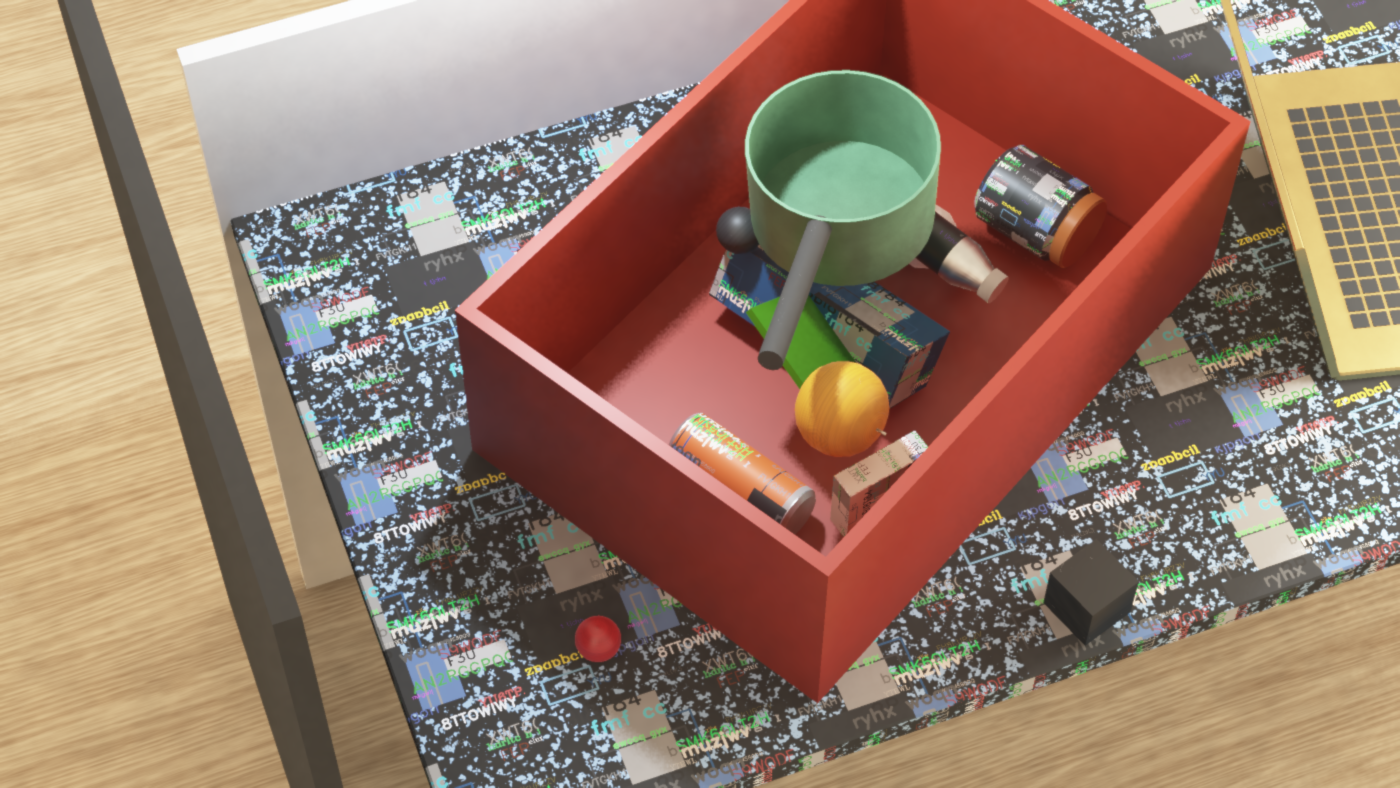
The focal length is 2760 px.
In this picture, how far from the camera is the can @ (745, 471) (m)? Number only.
2.43

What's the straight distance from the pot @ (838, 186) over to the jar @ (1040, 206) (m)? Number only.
0.20

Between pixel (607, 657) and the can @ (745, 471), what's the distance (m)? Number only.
0.21

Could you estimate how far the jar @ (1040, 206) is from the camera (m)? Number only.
2.56

